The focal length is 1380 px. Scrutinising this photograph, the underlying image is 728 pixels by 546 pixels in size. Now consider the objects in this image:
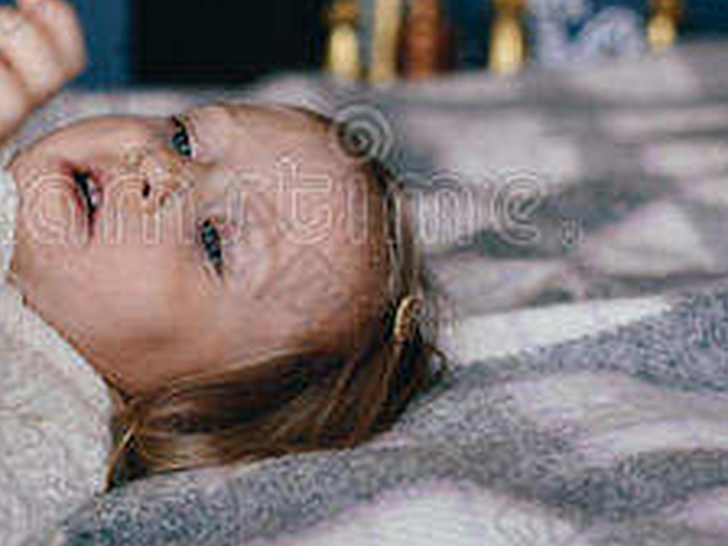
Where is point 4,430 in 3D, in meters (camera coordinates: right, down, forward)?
(-0.18, 0.08, 0.67)

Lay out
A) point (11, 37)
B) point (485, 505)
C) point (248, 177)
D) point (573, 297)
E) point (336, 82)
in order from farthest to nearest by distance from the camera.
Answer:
point (336, 82)
point (573, 297)
point (248, 177)
point (485, 505)
point (11, 37)

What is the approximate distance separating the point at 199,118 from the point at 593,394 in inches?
10.6

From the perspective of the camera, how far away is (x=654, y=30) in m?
1.89

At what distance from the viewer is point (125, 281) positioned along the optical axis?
744mm

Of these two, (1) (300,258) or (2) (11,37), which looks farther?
(1) (300,258)

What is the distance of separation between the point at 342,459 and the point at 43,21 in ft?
0.90

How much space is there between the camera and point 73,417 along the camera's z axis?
711 mm

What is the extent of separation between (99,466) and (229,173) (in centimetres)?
18

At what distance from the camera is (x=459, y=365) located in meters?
0.86

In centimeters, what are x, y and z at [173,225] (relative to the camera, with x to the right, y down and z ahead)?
(-10, -3, 75)

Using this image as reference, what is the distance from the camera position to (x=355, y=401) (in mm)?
801

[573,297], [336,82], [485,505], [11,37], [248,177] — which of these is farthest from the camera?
[336,82]

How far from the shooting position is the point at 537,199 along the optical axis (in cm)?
114

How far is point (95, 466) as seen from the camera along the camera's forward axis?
699mm

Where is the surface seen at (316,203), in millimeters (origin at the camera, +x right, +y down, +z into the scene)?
(-28, -40, 797)

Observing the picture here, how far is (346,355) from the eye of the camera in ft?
2.67

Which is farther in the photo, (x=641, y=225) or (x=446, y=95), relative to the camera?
(x=446, y=95)

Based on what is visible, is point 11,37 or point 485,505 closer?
point 11,37

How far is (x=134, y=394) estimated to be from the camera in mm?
786

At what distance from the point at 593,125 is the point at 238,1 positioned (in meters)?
1.20

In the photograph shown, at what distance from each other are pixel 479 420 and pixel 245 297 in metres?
0.14

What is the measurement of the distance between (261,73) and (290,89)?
3.78ft
